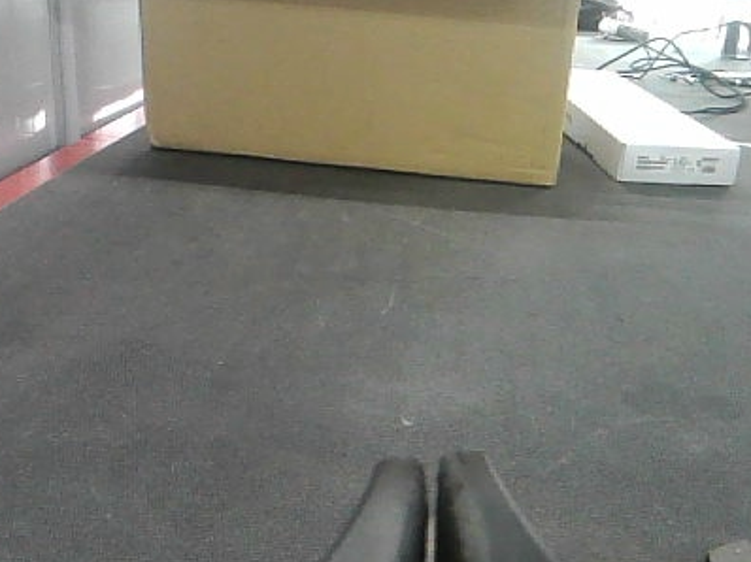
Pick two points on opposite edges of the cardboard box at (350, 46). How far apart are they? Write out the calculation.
Actual size ≈ 45.1 cm
Opposite edges: (141, 28), (568, 66)
Size in the image = √((568 − 141)² + (66 − 28)²) = 429 px
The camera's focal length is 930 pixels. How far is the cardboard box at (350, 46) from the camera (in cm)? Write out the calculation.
Distance from the camera = focal length × actual size / size in the image = 930 × 45.1 / 429 = 97.8 cm
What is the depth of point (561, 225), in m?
0.893
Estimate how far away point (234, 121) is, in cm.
102.2
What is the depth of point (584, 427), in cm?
52.0
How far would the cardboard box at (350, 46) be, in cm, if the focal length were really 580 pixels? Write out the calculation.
Distance from the camera = focal length × actual size / size in the image = 580 × 45.1 / 429 = 61.0 cm
